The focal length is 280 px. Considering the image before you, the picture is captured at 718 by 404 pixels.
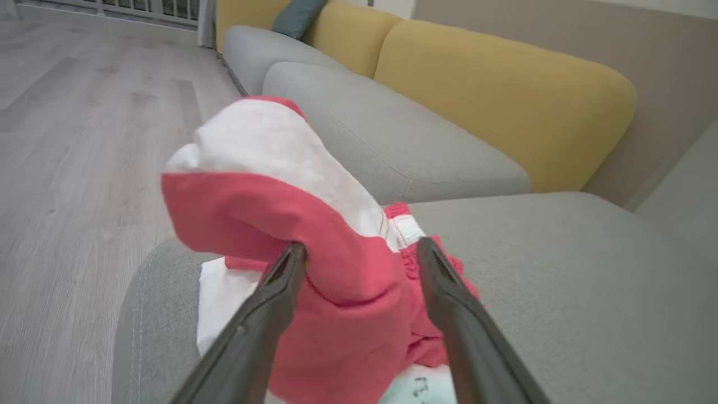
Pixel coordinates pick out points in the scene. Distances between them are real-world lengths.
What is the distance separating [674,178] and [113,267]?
156.9cm

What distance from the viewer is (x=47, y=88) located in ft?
4.372

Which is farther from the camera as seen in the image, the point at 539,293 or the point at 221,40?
the point at 221,40

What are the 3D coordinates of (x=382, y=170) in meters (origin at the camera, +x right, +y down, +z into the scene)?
(0.057, -0.075, 0.650)

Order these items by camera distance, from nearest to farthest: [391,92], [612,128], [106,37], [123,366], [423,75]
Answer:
[123,366], [612,128], [391,92], [423,75], [106,37]

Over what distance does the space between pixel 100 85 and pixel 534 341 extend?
2.185m

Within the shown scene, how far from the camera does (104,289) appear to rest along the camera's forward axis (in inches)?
23.33

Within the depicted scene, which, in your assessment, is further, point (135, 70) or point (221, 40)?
point (221, 40)

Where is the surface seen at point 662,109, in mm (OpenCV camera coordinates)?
(924, -285, 809)

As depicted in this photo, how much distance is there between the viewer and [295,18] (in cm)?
220.3

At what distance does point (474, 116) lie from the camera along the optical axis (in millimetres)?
1101

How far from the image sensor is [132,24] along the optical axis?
273.8 centimetres

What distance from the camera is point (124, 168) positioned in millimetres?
960

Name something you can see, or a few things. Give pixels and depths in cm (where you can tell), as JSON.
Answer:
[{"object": "large grey-green upholstered seat", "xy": [560, 269]}, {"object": "seat stand mustard-yellow back cushions", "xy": [504, 101], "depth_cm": 99.7}]

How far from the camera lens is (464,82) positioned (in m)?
1.137

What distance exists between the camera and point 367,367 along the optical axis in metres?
0.141

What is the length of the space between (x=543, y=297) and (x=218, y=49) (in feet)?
10.352

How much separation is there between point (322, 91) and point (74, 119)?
109.9cm
